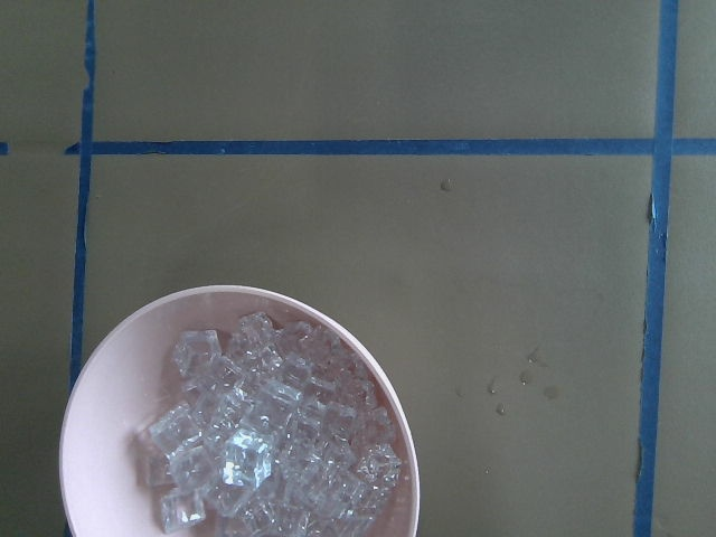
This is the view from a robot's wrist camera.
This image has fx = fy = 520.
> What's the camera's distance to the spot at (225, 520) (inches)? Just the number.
13.0
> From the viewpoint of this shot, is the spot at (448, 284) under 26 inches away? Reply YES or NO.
YES
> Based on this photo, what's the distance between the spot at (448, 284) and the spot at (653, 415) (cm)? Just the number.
14.9
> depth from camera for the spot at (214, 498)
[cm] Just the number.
32.6
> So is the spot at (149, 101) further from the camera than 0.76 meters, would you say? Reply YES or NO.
NO
